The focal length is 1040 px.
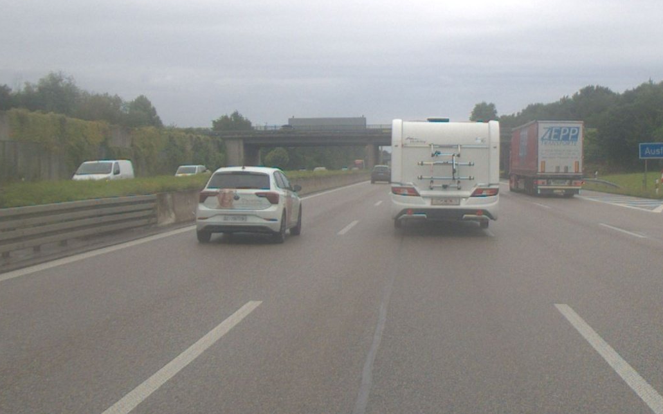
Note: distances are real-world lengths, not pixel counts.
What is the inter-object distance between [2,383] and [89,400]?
0.90 meters

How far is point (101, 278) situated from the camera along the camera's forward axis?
48.1ft

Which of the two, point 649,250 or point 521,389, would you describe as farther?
point 649,250

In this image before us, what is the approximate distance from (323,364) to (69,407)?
201 cm

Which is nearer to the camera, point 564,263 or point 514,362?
point 514,362

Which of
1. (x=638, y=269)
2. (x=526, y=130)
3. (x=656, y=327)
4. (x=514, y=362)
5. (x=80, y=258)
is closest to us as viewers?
(x=514, y=362)

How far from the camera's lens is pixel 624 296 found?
12.5m

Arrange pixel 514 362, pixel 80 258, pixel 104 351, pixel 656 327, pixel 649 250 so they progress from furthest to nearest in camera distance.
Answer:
pixel 649 250, pixel 80 258, pixel 656 327, pixel 104 351, pixel 514 362

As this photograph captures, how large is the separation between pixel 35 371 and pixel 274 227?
1136 centimetres

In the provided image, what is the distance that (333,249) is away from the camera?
19358 millimetres

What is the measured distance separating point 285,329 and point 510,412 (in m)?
3.80

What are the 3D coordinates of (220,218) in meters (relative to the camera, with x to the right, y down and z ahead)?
(-1.93, 0.20, 18.71)

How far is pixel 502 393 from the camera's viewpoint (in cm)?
717

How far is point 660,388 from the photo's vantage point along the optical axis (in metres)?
7.16

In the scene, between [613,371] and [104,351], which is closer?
[613,371]

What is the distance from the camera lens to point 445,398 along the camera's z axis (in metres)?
7.04

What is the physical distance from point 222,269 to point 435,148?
7.68 metres

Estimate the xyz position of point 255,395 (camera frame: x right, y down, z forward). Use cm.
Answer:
(-51, 122, 724)

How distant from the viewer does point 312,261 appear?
56.2 ft

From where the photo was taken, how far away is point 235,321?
10498 millimetres

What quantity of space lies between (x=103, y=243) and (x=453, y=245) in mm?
6887

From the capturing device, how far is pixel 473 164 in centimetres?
2169

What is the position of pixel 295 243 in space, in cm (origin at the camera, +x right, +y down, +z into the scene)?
(-71, 69, 2121)
